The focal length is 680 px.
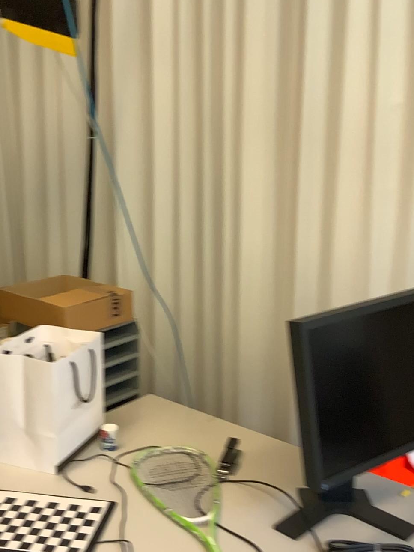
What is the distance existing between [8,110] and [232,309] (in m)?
1.30

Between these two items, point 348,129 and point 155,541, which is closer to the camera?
point 155,541

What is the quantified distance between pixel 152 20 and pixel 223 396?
4.24 feet

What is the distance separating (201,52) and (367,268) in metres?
0.85

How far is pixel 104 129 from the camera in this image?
2.43 m

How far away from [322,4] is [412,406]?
3.61 ft

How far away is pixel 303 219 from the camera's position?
2048 millimetres

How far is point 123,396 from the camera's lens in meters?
2.18

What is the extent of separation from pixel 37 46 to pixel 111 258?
2.98 ft

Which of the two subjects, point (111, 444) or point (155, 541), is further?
point (111, 444)

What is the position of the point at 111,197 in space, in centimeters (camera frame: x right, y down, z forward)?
(-34, -28, 242)

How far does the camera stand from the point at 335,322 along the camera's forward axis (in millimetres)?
1422

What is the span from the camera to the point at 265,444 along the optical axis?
6.21 feet

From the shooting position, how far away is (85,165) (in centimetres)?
255

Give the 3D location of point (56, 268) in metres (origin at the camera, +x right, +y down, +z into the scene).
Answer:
(-0.61, -0.03, 2.73)

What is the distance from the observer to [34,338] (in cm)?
188

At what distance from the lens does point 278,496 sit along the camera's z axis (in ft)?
5.43

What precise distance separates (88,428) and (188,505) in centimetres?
40

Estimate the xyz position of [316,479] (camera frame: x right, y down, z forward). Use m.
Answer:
(0.22, 0.42, 1.41)

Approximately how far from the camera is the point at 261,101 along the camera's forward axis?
2.05 meters
